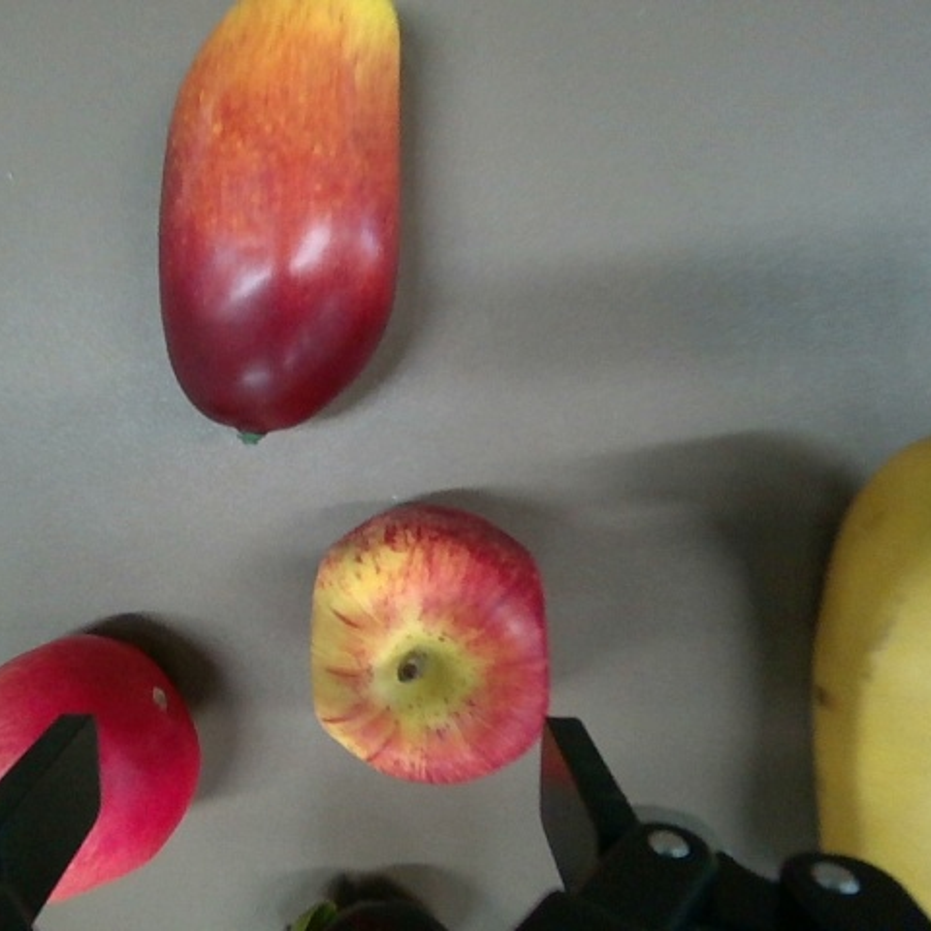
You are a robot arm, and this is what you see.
Identify the direction, left or right, in which the banana must move to be horizontally centred in the picture.
left

Which side should the apple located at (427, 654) be moved toward, right or left in this photo, to come in line with the gripper?
left

